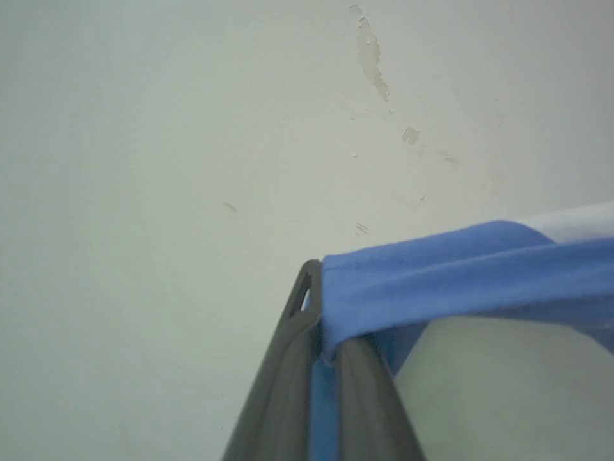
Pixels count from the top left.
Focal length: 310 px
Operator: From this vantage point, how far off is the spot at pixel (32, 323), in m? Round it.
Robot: Roughly 0.29 m.
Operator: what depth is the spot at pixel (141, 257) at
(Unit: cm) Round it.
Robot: Somewhere near 29 cm.
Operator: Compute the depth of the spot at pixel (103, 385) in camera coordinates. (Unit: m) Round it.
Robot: 0.30 m, roughly.
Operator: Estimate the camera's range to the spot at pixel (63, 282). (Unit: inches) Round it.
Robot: Around 11 in.
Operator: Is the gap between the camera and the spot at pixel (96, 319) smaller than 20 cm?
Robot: No
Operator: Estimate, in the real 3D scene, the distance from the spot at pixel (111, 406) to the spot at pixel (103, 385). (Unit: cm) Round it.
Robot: My estimate is 2 cm.
